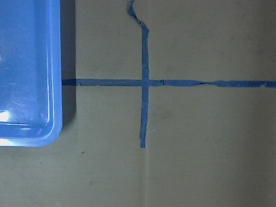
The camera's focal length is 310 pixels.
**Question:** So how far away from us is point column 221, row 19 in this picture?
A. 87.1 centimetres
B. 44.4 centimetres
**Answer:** B

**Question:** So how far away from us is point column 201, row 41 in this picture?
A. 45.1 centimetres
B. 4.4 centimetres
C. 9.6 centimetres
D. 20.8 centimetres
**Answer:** A

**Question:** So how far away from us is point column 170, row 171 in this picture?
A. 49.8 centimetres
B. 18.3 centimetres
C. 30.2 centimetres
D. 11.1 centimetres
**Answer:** A

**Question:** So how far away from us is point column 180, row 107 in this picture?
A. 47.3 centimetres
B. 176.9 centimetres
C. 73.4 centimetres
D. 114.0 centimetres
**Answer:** A

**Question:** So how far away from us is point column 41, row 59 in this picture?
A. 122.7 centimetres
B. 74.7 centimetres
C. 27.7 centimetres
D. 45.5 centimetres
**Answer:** D

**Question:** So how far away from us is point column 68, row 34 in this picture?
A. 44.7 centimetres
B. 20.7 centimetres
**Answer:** A

